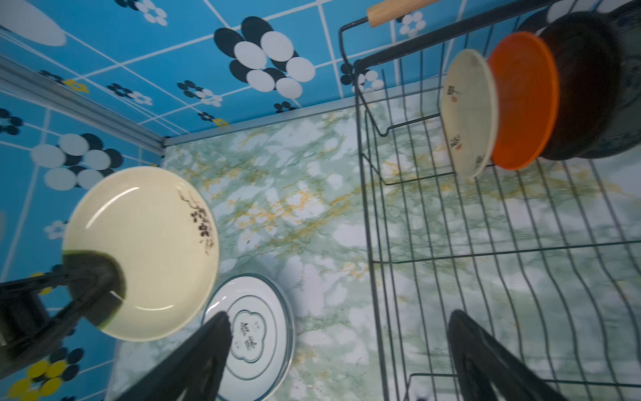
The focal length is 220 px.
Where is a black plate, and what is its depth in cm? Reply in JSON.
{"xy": [579, 38], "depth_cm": 23.5}
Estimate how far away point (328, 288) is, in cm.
37.5
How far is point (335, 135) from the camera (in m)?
0.452
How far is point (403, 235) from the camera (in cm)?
36.1
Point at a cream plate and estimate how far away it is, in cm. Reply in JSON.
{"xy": [141, 219], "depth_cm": 22.7}
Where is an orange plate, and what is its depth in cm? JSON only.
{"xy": [521, 60], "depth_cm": 25.5}
